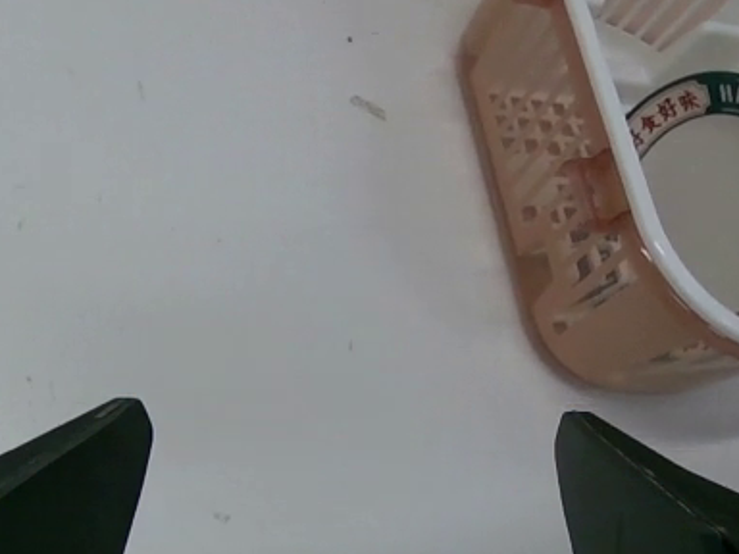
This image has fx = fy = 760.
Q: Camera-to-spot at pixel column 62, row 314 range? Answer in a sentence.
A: The estimated depth of the spot at pixel column 62, row 314 from the camera is 43.9 cm.
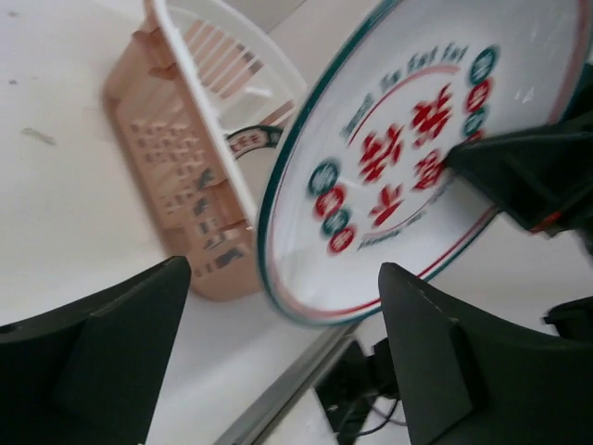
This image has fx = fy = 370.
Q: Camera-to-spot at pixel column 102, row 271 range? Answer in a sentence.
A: The estimated depth of the spot at pixel column 102, row 271 from the camera is 37.9 cm.
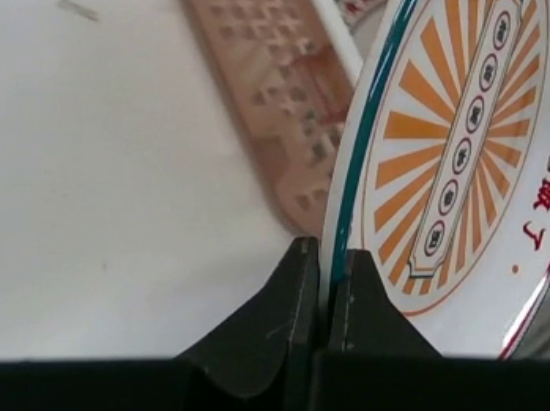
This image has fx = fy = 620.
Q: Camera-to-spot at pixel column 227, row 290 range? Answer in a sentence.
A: The estimated depth of the spot at pixel column 227, row 290 from the camera is 46.1 cm.
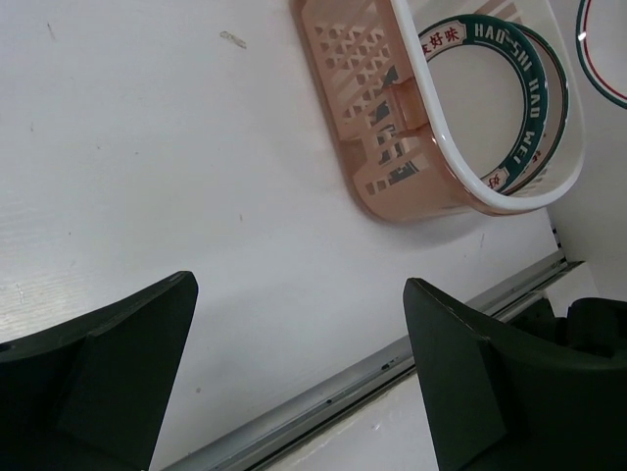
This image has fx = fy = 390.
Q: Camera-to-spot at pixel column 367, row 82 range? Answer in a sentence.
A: The estimated depth of the spot at pixel column 367, row 82 from the camera is 38.5 cm.
